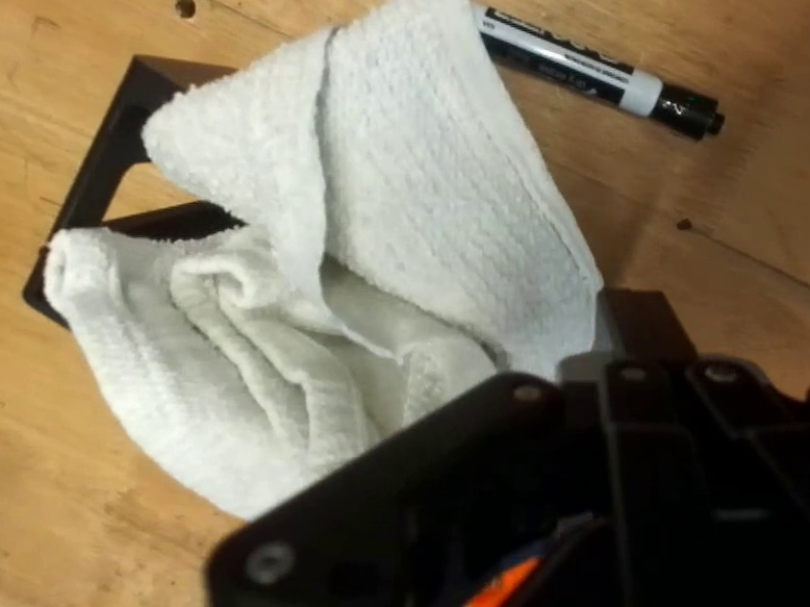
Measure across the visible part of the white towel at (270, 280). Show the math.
Physical size ~ 13.2 cm
Endpoints: (91, 366), (538, 153)
Apparent size = sqrt((538 - 91)**2 + (366 - 153)**2) = 495 px
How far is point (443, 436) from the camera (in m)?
0.109
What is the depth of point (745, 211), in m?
0.323
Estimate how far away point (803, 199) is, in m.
0.320
